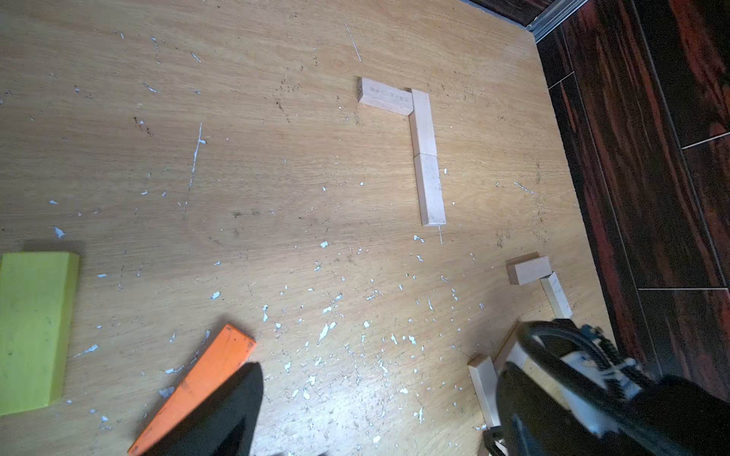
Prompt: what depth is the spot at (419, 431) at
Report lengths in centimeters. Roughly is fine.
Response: Roughly 28 cm from the viewpoint.

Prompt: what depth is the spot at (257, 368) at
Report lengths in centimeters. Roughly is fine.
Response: Roughly 9 cm from the viewpoint.

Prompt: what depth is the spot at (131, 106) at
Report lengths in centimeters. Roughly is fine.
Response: Roughly 21 cm from the viewpoint.

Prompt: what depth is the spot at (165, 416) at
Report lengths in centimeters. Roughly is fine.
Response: Roughly 18 cm from the viewpoint.

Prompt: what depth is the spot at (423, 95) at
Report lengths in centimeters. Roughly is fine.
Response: Roughly 36 cm from the viewpoint.

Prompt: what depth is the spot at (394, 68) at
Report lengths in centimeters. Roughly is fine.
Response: Roughly 36 cm from the viewpoint.

